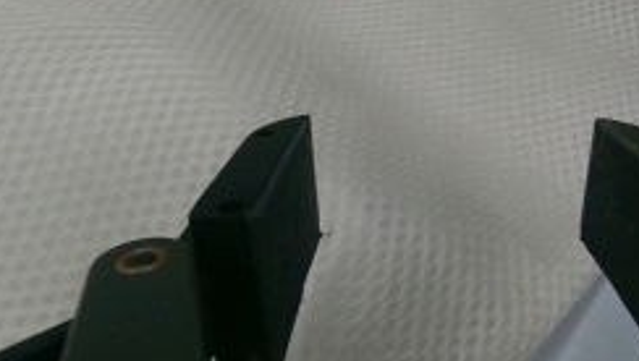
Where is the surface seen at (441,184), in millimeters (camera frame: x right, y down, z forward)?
(35, 1, 158)

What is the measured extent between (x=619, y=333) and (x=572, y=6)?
0.405 ft

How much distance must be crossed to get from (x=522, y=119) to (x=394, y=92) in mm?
43

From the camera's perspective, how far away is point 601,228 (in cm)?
10.0

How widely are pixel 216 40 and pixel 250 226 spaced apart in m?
0.114

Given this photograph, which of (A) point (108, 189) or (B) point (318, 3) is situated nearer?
(A) point (108, 189)

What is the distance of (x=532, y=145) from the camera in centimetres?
17.1

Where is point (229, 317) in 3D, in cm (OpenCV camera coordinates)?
(-1.2, 2.0, 8.4)

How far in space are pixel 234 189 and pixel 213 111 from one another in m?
0.078

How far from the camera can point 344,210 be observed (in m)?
0.144

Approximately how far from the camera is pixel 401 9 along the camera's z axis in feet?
0.664

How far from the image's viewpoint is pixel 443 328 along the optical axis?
0.433 feet

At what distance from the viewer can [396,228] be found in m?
0.143

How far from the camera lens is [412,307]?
133mm

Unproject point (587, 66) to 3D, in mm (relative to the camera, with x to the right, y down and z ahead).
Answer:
(94, -40, 187)

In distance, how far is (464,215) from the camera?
0.493 ft

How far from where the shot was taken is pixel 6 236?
0.148 metres

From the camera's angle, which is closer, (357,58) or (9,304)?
(9,304)

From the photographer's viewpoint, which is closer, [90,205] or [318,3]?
[90,205]

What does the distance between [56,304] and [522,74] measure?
0.494 feet
